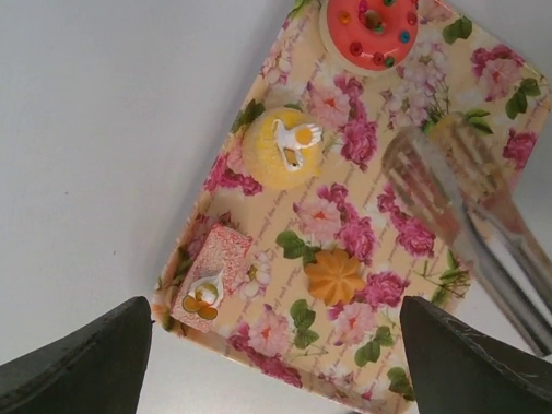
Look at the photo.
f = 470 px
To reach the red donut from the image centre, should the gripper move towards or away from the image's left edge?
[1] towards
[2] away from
[2]
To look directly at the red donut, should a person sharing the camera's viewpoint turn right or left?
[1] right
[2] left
[1]
